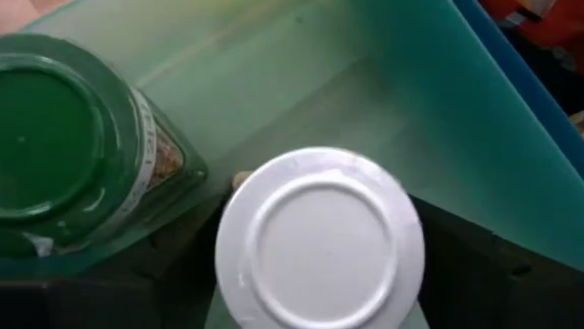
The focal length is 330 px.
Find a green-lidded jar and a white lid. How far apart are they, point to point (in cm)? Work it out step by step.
Green-lidded jar: at (38, 136), depth ≈ 6.4 cm
White lid: at (319, 237), depth ≈ 7.1 cm
Gap in the image plane ≈ 6.0 cm
Depth gap = 7.1 − 6.4 = 0.7 cm
Straight-line distance = √(gap in the image plane² + depth gap²) = √(6.0² + 0.7²) = 6.0 cm
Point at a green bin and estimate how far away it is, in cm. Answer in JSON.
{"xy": [287, 74], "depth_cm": 18.2}
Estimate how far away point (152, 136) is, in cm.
7.4
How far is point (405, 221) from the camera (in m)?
0.073
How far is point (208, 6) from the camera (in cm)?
18.1
